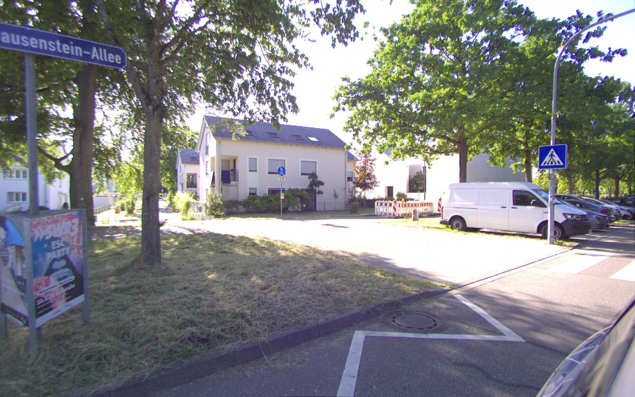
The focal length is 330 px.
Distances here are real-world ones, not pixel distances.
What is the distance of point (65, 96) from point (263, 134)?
88.7 ft

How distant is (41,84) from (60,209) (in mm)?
1105

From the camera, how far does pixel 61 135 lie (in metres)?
15.9

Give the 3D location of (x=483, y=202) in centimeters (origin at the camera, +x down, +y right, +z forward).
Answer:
(29, 694, 1340)

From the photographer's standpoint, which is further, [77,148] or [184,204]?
[184,204]

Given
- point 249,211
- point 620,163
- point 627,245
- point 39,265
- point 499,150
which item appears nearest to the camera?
point 39,265

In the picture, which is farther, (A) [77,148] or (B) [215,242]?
(A) [77,148]

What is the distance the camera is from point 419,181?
5163 centimetres

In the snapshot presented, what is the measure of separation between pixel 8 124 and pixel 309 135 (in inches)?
1062

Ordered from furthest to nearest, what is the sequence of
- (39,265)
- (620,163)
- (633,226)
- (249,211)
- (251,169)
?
(620,163) > (251,169) > (249,211) > (633,226) > (39,265)

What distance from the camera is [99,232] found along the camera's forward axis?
474 inches

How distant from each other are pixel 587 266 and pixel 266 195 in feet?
83.0

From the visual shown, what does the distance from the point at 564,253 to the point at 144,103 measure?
10.5 m

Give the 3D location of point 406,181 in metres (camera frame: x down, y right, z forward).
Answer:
(-2.10, 15.23, 53.46)

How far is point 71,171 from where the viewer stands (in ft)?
45.0

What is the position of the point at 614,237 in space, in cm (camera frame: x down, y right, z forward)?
(153, 1136, 1237)

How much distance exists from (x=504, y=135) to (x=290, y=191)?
1785cm

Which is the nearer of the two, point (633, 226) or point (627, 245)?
point (627, 245)

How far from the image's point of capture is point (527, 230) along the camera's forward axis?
1217 cm

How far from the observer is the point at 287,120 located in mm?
7304

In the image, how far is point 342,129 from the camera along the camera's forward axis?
67.2 ft

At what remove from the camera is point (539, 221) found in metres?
11.8

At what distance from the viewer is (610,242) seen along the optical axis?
1098 centimetres
